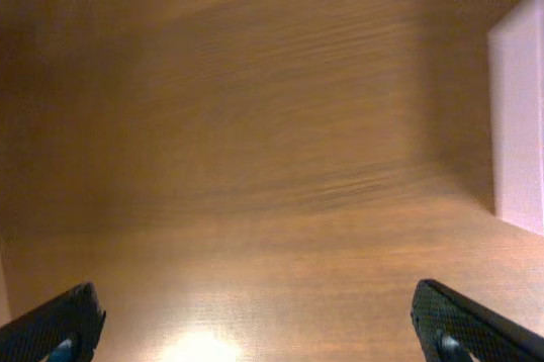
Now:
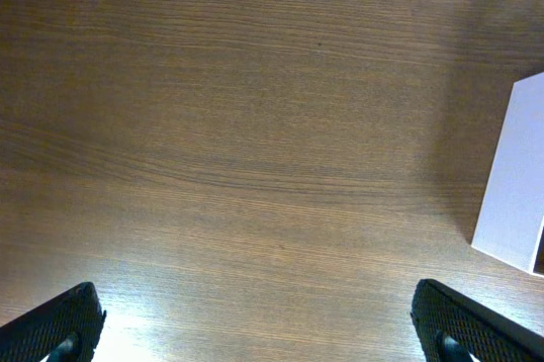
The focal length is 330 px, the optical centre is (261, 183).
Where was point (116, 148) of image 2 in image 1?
[136, 202]
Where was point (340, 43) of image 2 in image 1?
[303, 53]
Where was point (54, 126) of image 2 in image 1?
[85, 196]
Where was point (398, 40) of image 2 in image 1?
[359, 32]
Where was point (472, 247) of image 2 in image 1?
[497, 218]
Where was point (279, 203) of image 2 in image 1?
[286, 218]
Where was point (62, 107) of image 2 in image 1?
[88, 179]
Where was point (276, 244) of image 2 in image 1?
[294, 258]
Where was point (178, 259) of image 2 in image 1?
[210, 290]
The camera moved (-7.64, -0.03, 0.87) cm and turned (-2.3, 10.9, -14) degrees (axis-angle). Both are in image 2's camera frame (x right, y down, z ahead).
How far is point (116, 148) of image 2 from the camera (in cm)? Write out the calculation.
Match in image 1: (136, 202)
Lens distortion: small
With the camera's turn undone = (136, 202) rotated by (2.3, -10.9, 14) degrees = (59, 148)
Parallax in x = 59 - 116 = -57 px
Pixels from centre = 59 - 261 = -202 px
Depth = (focal length * move right - pixels from centre * move ahead) / parallax = (330 * (-7.64) - (-202) * 0.87) / (-57) = (-2521.2 - (-175.74)) / (-57) = -2345.46 / (-57) = 41.1 cm
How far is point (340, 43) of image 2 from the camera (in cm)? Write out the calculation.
Match in image 1: (303, 53)
Lens distortion: small
With the camera's turn undone = (303, 53) rotated by (2.3, -10.9, 14) degrees = (273, 46)
Parallax in x = 273 - 340 = -67 px
Pixels from centre = 273 - 261 = 12 px
Depth = (focal length * move right - pixels from centre * move ahead) / parallax = (330 * (-7.64) - 12 * 0.87) / (-67) = (-2521.2 - 10.44) / (-67) = -2531.64 / (-67) = 37.8 cm
